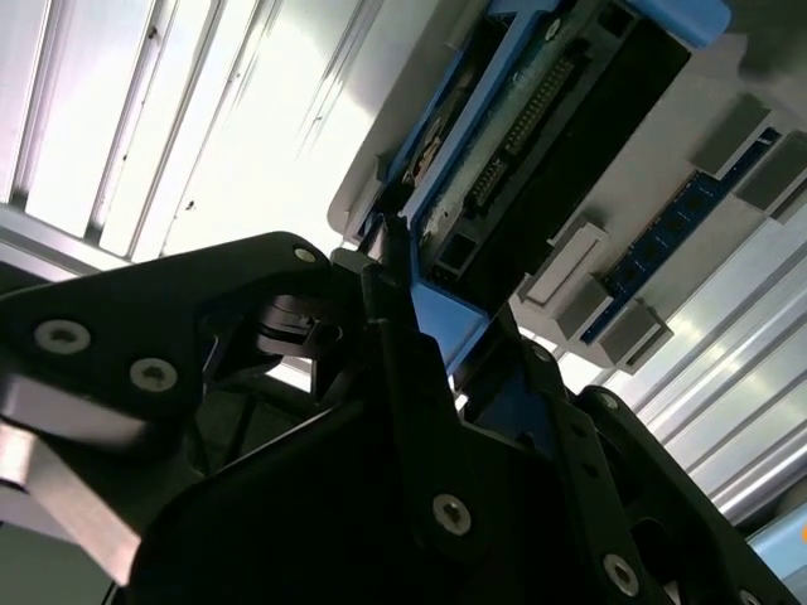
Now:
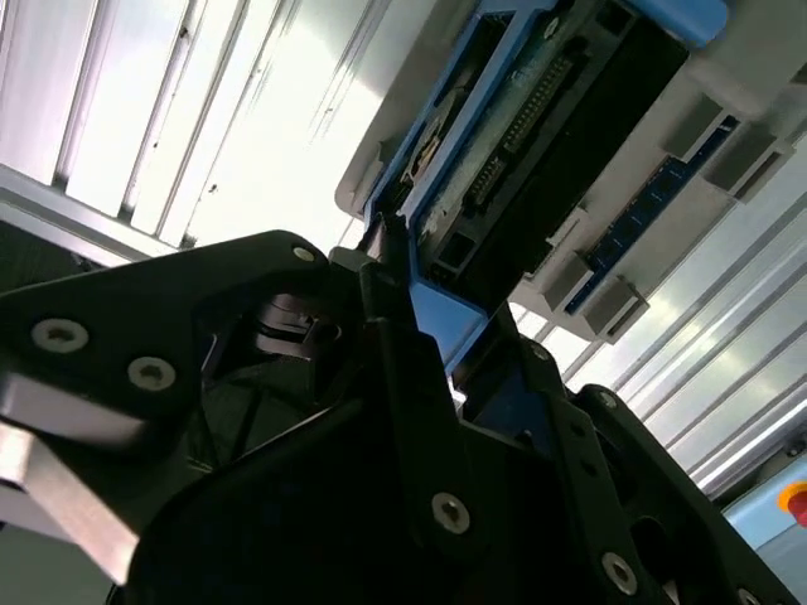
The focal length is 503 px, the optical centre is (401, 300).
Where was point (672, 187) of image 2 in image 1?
[703, 206]
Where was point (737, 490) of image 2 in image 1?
[758, 520]
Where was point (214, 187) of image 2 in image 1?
[192, 203]
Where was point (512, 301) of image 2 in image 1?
[521, 326]
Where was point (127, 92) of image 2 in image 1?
[90, 100]
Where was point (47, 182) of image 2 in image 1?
[4, 199]
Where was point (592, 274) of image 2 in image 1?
[611, 300]
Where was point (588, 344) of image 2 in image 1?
[602, 370]
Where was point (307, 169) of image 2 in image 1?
[294, 184]
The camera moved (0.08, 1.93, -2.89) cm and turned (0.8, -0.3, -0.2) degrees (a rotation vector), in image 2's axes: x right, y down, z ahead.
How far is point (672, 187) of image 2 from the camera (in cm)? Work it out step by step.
Match in image 1: (703, 206)
Lens distortion: small
Corrected for the turn = (703, 206) rotated by (-0.8, 0.3, 0.2) degrees = (706, 214)
Shift in x = 706 − 672 = 34 px
Pixels from centre = 706 − 401 = 305 px
Depth = (focal length × move right − pixels from centre × move ahead) / shift = (503 × 0.08 − 305 × (-2.89)) / 34 = (40.24 − (-881.45)) / 34 = 921.69 / 34 = 27.1 cm
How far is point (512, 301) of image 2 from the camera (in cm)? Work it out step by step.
Match in image 1: (521, 326)
Lens distortion: small
Corrected for the turn = (521, 326) rotated by (-0.8, 0.3, 0.2) degrees = (524, 334)
Shift in y = 334 − 301 = 33 px
Pixels from centre = 334 − 300 = 34 px
Depth = (focal length × move down − pixels from centre × move ahead) / shift = (503 × 1.93 − 34 × (-2.89)) / 33 = (970.79 − (-98.26)) / 33 = 1069.05 / 33 = 32.4 cm
